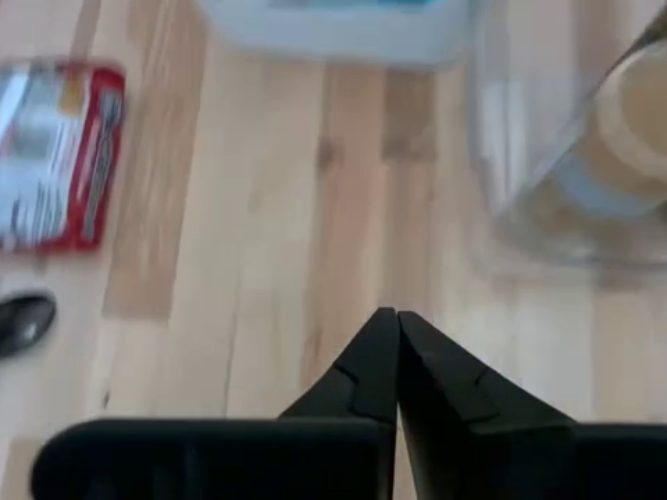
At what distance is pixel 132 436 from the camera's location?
3.5cm

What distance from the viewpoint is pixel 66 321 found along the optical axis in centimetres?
30.1

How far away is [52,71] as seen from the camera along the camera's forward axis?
1.013ft

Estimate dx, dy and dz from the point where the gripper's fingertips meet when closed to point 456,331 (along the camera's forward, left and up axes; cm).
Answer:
(16.5, -6.0, -3.1)

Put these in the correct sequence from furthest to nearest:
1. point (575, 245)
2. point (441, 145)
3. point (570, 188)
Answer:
point (441, 145), point (575, 245), point (570, 188)

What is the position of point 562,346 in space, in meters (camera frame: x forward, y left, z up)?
(0.265, -0.138, -0.058)

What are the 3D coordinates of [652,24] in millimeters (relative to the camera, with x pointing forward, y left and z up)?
(222, -164, 116)

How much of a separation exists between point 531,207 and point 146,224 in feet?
0.824

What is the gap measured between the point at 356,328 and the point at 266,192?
11.0cm

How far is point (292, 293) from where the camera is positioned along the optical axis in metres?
0.290

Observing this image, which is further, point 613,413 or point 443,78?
point 443,78

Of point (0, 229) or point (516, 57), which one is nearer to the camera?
point (0, 229)

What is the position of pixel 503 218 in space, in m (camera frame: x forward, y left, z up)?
(0.287, -0.110, 0.020)

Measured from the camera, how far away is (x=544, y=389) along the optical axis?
0.854 ft

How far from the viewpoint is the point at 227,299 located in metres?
0.294

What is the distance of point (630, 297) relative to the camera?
26.7 centimetres

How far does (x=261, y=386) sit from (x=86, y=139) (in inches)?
7.76

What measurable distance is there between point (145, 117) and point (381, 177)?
177 mm

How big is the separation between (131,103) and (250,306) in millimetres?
177

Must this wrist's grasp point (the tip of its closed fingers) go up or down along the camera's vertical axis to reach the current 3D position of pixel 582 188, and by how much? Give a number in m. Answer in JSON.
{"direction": "up", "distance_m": 0.048}

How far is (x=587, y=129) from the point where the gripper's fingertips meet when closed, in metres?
0.145

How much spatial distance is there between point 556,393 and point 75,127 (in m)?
0.344

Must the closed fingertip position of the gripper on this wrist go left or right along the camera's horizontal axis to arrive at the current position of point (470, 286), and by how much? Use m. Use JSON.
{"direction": "right", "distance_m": 0.070}

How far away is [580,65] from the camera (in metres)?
0.306

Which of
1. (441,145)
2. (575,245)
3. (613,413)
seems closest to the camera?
(613,413)

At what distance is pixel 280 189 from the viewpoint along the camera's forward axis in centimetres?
30.7

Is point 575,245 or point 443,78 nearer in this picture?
point 575,245
